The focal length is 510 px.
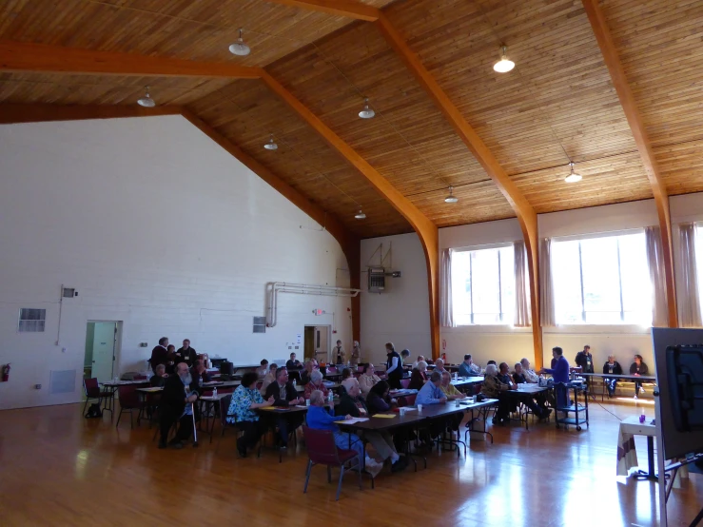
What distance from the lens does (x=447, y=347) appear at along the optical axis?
15.8m

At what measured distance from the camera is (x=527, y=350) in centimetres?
1428

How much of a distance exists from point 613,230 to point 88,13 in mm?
12238

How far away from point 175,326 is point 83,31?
7.24 metres

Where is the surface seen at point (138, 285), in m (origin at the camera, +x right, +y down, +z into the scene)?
(-5.07, 0.53, 12.14)

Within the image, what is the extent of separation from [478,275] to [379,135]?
5.77m

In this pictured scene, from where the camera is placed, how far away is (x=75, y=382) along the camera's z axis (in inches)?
438

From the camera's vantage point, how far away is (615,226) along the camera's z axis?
513 inches

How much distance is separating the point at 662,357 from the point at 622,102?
772 cm

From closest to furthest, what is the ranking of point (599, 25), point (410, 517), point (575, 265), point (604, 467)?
point (410, 517) < point (604, 467) < point (599, 25) < point (575, 265)

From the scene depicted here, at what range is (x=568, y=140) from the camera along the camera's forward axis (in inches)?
430

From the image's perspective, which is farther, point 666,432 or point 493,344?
point 493,344

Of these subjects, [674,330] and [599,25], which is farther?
[599,25]

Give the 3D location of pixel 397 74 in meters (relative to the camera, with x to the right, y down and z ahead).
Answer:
(0.92, -3.81, 10.31)

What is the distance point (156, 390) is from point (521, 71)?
8.55 m

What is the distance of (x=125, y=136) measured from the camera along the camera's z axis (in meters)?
12.1

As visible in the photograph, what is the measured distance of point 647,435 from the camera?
526 centimetres

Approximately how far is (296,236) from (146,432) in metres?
8.72

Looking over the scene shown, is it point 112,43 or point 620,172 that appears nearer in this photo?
point 112,43

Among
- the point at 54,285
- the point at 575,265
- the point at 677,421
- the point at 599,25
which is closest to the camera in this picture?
the point at 677,421

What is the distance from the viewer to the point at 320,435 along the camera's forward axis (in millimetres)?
5062

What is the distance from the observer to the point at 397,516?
14.8ft

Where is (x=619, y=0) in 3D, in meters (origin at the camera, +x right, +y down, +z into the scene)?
(4.08, -4.01, 7.77)
